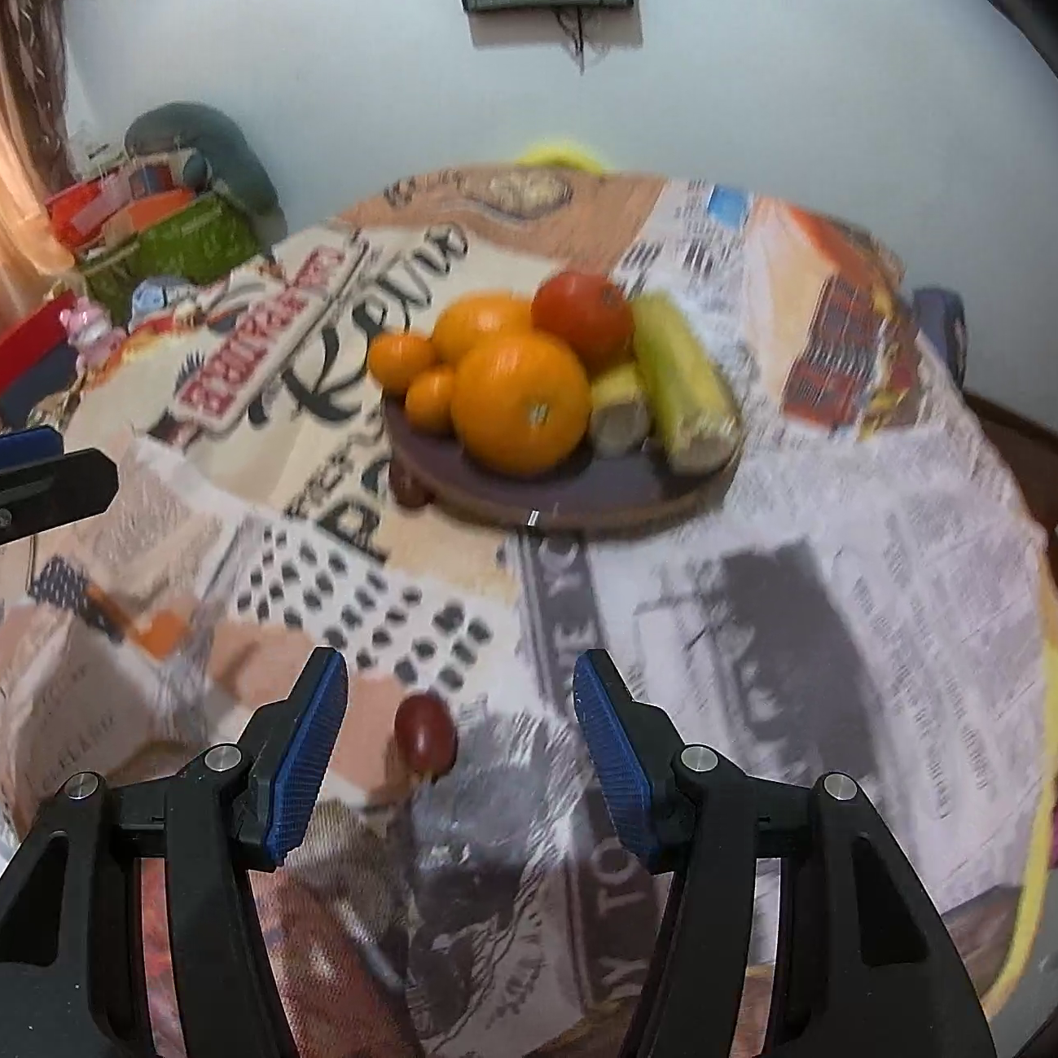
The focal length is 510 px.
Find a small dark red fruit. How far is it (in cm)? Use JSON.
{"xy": [425, 732], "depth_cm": 15.0}
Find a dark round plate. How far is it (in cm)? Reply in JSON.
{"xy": [553, 487], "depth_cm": 22.8}
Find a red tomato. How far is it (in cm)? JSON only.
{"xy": [584, 315], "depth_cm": 20.6}
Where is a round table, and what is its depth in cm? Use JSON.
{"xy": [879, 651], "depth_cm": 15.4}
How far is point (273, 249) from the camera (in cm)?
42.2
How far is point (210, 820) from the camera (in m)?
0.060
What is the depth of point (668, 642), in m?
0.177
